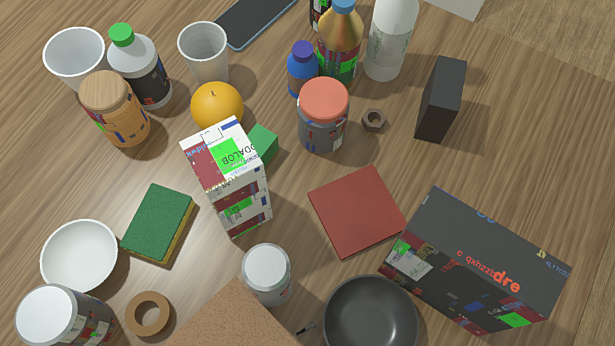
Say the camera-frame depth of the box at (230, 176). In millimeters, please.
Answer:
about 508mm
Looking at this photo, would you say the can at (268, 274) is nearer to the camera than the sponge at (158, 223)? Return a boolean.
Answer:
true
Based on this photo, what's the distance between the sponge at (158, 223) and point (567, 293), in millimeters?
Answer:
about 558mm
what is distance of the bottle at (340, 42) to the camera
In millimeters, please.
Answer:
about 657mm
